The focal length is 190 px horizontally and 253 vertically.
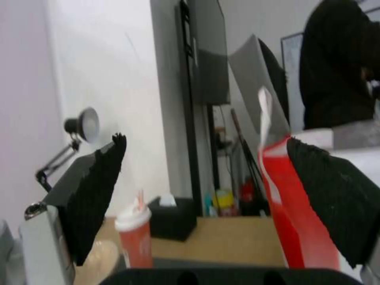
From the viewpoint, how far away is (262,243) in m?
0.658

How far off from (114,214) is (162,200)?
0.410 meters

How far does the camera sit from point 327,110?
1012 millimetres

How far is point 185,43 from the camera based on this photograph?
3.217ft

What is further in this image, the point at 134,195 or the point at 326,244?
the point at 134,195

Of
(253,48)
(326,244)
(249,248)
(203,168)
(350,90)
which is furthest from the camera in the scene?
(253,48)

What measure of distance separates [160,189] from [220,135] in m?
1.543

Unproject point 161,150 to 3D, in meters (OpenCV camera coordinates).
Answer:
(-0.146, 0.033, 0.968)

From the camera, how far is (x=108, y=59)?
3.338 ft

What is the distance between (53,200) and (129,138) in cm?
99.1

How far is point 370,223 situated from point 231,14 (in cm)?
347.6

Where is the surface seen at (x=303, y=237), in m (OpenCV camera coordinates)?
(0.173, 0.111, 0.291)

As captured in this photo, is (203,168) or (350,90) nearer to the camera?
(350,90)

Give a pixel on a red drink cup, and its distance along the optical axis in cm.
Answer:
(135, 236), 47.0 cm

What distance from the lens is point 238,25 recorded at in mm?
3085

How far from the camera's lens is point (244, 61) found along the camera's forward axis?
177.7cm

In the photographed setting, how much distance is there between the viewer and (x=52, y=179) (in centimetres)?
113.6

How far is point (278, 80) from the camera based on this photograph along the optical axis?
1.758 m
